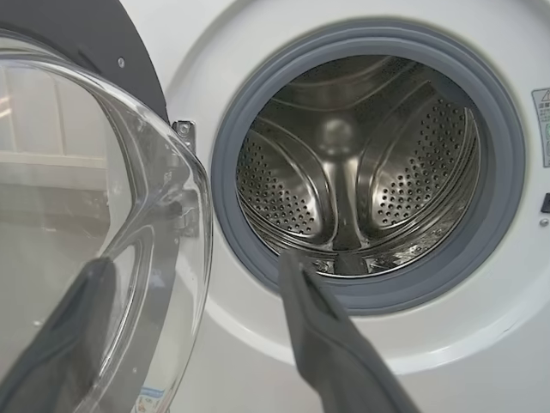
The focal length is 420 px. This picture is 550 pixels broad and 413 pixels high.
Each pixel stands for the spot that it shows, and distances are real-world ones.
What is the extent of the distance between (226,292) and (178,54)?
274 mm

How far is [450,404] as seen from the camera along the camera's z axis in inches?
20.51

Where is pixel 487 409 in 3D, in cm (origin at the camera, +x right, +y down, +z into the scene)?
(23.9, 23.0, 52.1)

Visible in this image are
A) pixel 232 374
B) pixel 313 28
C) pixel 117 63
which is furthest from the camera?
pixel 232 374

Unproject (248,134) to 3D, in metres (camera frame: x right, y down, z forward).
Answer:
(-0.029, -0.076, 0.447)

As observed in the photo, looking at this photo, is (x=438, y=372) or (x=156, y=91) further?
(x=438, y=372)

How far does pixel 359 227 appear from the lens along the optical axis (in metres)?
0.491

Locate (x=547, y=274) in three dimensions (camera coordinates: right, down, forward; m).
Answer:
(0.274, 0.069, 0.470)

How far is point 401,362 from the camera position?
0.517 metres

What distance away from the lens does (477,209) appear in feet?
1.514

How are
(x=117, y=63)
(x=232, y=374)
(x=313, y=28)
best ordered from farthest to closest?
(x=232, y=374) > (x=313, y=28) > (x=117, y=63)

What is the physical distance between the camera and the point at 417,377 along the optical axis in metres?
0.509

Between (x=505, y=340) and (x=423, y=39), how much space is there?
324mm

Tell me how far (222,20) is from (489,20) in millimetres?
233

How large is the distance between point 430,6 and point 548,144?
0.562 feet

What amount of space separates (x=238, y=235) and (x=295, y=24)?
226mm

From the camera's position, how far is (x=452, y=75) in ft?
1.323

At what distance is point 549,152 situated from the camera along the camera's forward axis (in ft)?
1.407

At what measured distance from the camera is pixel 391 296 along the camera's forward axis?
1.629ft

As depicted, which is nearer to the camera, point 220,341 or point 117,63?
point 117,63

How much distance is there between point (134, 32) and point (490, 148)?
34.6 cm

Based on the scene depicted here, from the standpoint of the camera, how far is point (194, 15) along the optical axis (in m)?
0.376
